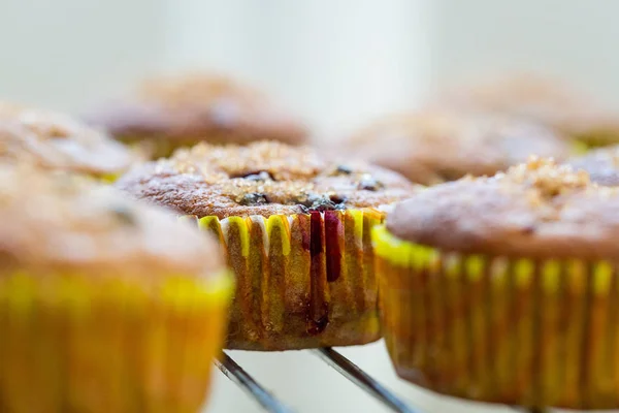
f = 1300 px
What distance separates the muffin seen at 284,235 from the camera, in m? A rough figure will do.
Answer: Roughly 0.30 metres from the viewpoint.
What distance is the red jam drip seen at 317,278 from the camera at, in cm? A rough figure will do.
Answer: 30 centimetres.
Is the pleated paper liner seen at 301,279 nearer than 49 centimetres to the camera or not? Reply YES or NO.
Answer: YES
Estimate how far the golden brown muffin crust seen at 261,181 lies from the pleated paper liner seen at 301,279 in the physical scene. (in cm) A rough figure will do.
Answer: Straight line: 3 centimetres.
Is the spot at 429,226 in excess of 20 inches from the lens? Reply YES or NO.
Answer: NO
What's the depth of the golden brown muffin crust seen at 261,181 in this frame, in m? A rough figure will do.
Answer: The golden brown muffin crust seen at 261,181 sits about 0.32 metres away.
